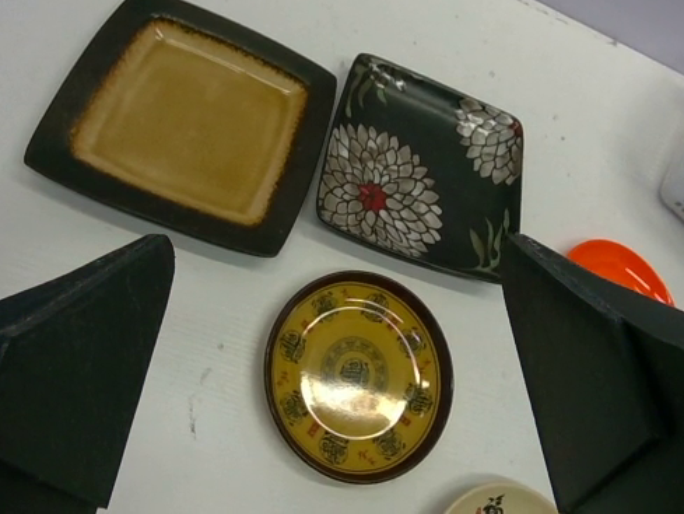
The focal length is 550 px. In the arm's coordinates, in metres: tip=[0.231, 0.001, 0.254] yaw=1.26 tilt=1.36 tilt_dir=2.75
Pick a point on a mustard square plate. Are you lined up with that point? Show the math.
Mustard square plate: at (189, 118)
Going straight down, the gripper lands at: (209, 371)
Error right in the picture ≈ -0.038 m
Error up in the picture ≈ 0.191 m
Picture right, in the arm's axes = (cos(yaw), sin(yaw)) = (cos(1.26), sin(1.26)) = (0.306, 0.952)
Picture up, in the arm's axes = (-sin(yaw), cos(yaw)) = (-0.952, 0.306)
Move = error right × picture right + error up × picture up = -0.038 × (0.306, 0.952) + 0.191 × (-0.952, 0.306) = (-0.193, 0.022) m
New position = tip + move = (0.231, 0.001) + (-0.193, 0.022) = (0.038, 0.023) m
Length of the move = √((-0.193)² + 0.022²) = 0.194 m
Lined up (within 0.02 m)? 0.194 ≥ 0.02, so no
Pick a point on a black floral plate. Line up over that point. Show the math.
Black floral plate: at (416, 164)
Going straight down, the gripper lands at: (209, 371)
Error right in the picture ≈ 0.164 m
Error up in the picture ≈ 0.189 m
Picture right, in the arm's axes = (cos(yaw), sin(yaw)) = (cos(1.26), sin(1.26)) = (0.306, 0.952)
Picture up, in the arm's axes = (-sin(yaw), cos(yaw)) = (-0.952, 0.306)
Move = error right × picture right + error up × picture up = 0.164 × (0.306, 0.952) + 0.189 × (-0.952, 0.306) = (-0.130, 0.214) m
New position = tip + move = (0.231, 0.001) + (-0.130, 0.214) = (0.101, 0.215) m
Length of the move = √((-0.130)² + 0.214²) = 0.250 m
Lined up before moving (within 0.02 m)? 0.250 ≥ 0.02, so no
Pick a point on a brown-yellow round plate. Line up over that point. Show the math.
Brown-yellow round plate: at (357, 374)
Going straight down, the gripper lands at: (209, 371)
Error right in the picture ≈ 0.107 m
Error up in the picture ≈ 0.003 m
Picture right, in the arm's axes = (cos(yaw), sin(yaw)) = (cos(1.26), sin(1.26)) = (0.306, 0.952)
Picture up, in the arm's axes = (-sin(yaw), cos(yaw)) = (-0.952, 0.306)
Move = error right × picture right + error up × picture up = 0.107 × (0.306, 0.952) + 0.003 × (-0.952, 0.306) = (0.030, 0.103) m
New position = tip + move = (0.231, 0.001) + (0.030, 0.103) = (0.261, 0.104) m
Length of the move = √(0.030² + 0.103²) = 0.107 m
Lined up before moving (within 0.02 m)? 0.107 ≥ 0.02, so no
